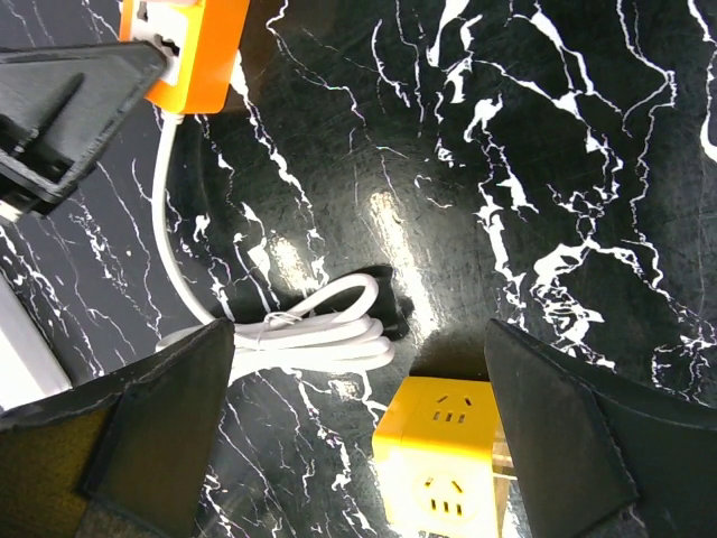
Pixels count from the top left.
How far is the orange socket near x=197, y=36 beyond where the jaws currently end, along the gripper axis, in centimeters? Return JSON.
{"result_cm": 14.0}
How far should you strafe to line up with the orange socket near x=197, y=36, in centimeters? Return JSON. Count right as positive.
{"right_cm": -7.7}
Operator check: the yellow cube socket near x=434, y=436 left or right of TCP? Return JSON.
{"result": "right"}
